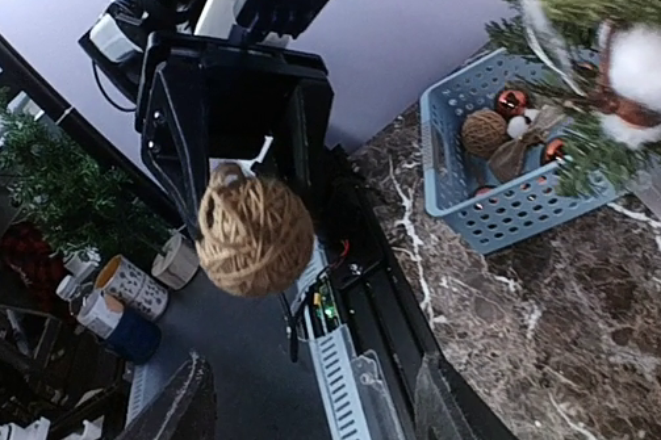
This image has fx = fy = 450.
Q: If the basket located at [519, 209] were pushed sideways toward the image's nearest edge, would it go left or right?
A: right
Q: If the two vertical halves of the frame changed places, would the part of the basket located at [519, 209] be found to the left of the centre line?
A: yes
